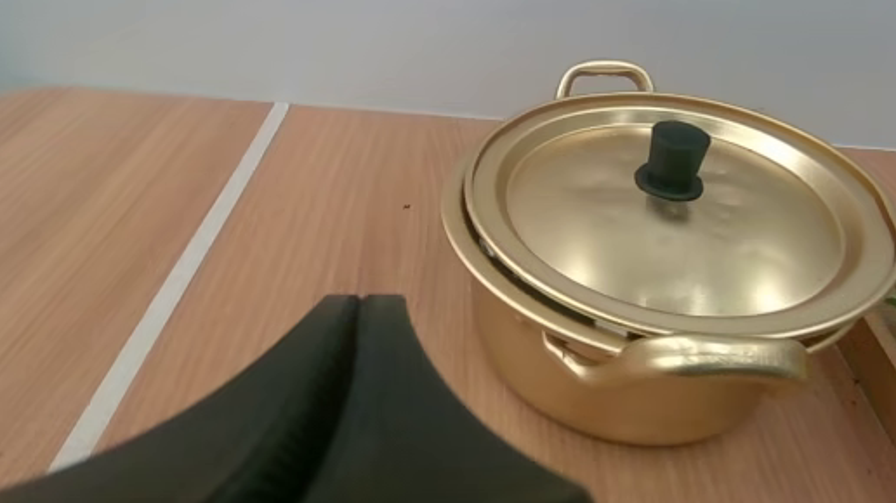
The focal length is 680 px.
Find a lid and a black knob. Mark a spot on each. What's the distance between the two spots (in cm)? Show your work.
Lid: pixel (660, 212), depth ≈ 26.3 cm
Black knob: pixel (669, 177), depth ≈ 26.7 cm
Difference across the image ≈ 1.4 cm
Depth difference = 26.7 - 26.3 = 0.4 cm
Total distance = √(difference across the image² + depth difference²) = √(1.4² + 0.4²) = 1.5 cm
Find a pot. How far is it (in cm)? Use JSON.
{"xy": [645, 304], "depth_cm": 22.8}
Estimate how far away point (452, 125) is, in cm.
48.3
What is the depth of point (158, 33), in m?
0.48
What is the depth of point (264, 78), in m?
0.49
